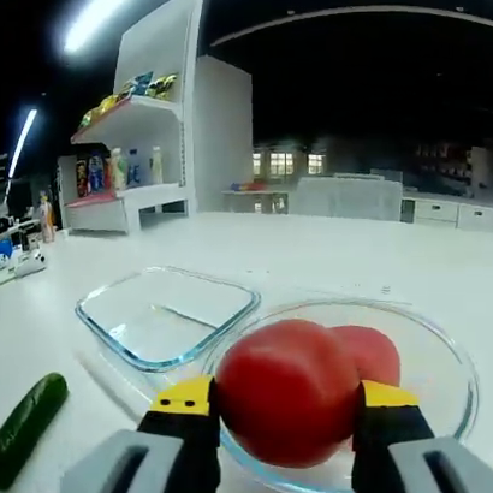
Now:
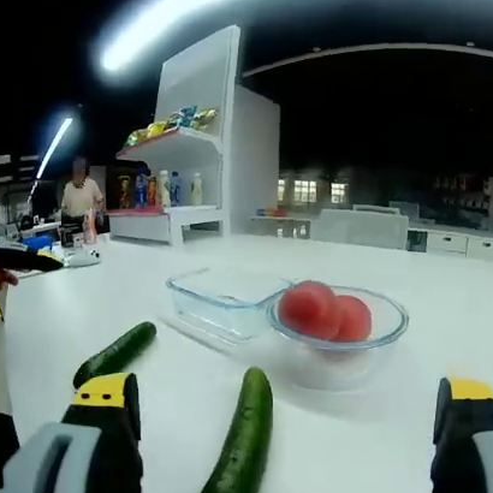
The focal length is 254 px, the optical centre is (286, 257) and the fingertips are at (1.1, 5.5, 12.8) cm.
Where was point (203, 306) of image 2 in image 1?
[113, 348]
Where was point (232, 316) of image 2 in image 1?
[142, 379]
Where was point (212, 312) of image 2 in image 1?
[120, 362]
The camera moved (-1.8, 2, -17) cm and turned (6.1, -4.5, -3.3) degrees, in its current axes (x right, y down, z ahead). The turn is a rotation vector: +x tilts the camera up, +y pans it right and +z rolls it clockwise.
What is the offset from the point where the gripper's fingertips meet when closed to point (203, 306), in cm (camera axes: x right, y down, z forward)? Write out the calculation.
Same point in image 1: (113, 348)
Lens distortion: too large to triangulate
Depth by eye ≈ 33.9 cm
Right of the camera ≈ -11.6 cm
Down from the camera ≈ 6.8 cm
From the fingertips = (right, down, depth) - fingertips = (-11.6, 6.8, 33.9) - (1.1, 5.5, 12.8) = (-12.7, 1.3, 21.1) cm
Is that point where the fingertips would close? no
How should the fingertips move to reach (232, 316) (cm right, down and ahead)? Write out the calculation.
Same point in image 1: (142, 379)
Lens distortion: too large to triangulate
Depth by eye ≈ 31.1 cm
Right of the camera ≈ -6.8 cm
Down from the camera ≈ 7.5 cm
From the fingertips = (right, down, depth) - fingertips = (-6.8, 7.5, 31.1) - (1.1, 5.5, 12.8) = (-7.9, 2.0, 18.3) cm
Is that point where the fingertips would close? no
